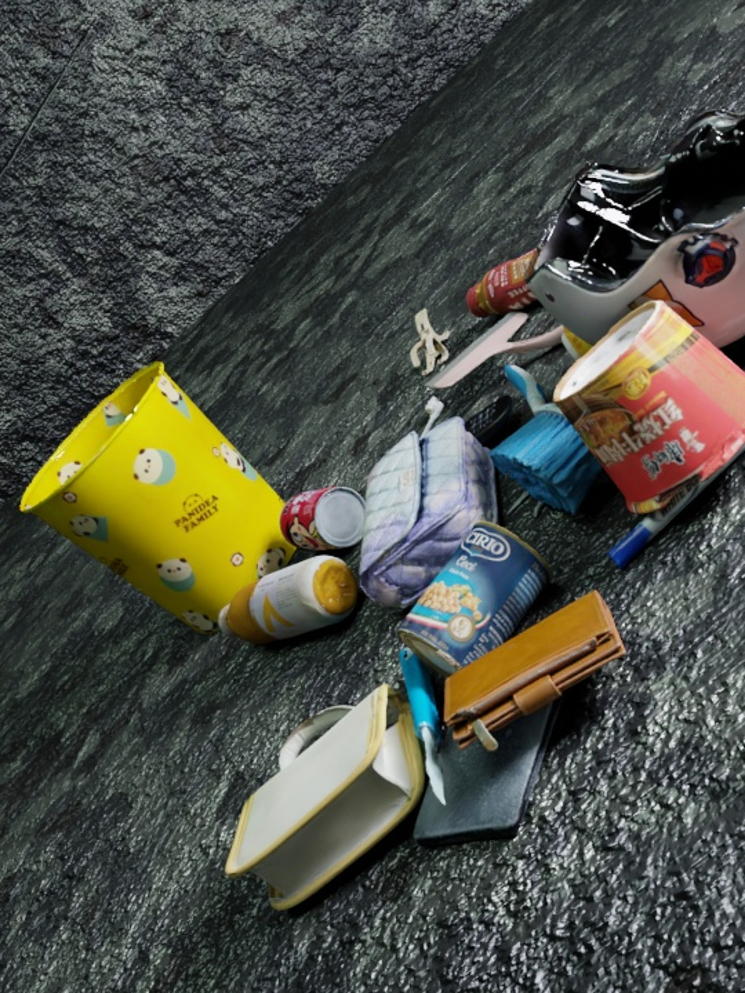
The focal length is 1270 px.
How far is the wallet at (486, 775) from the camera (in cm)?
87.8
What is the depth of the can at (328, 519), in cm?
137.7
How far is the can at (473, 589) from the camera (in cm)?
98.7
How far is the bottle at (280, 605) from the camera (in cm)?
128.4
